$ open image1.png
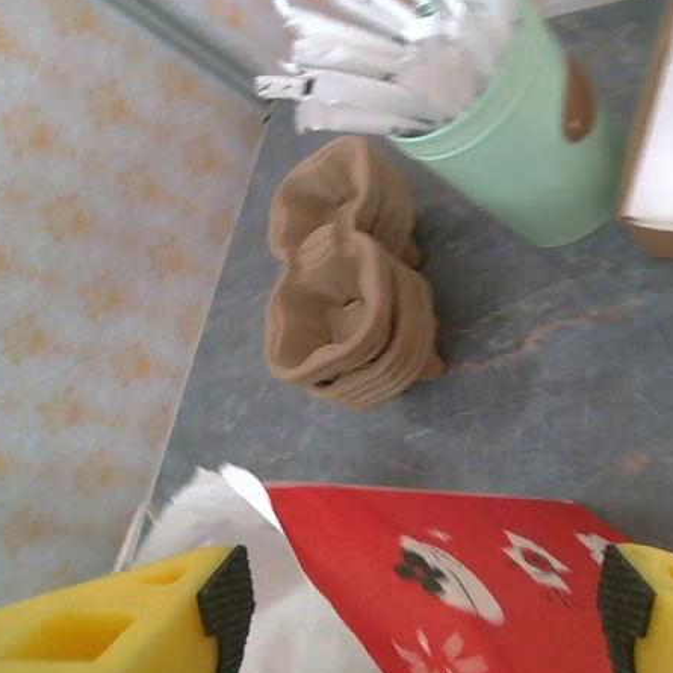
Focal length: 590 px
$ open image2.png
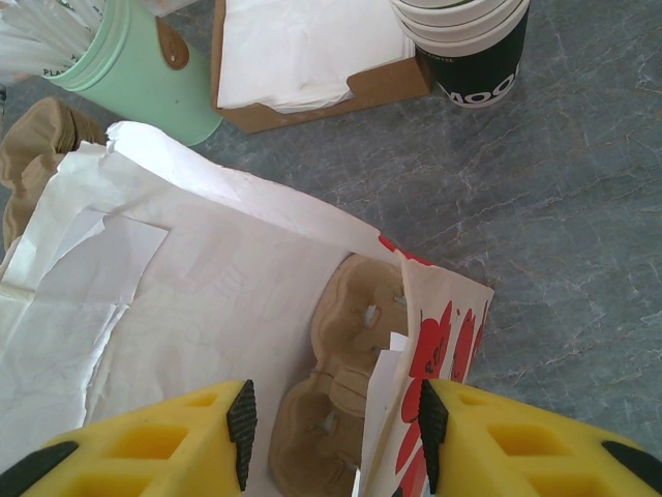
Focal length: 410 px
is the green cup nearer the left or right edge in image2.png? Left
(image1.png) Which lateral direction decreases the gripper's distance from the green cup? Right
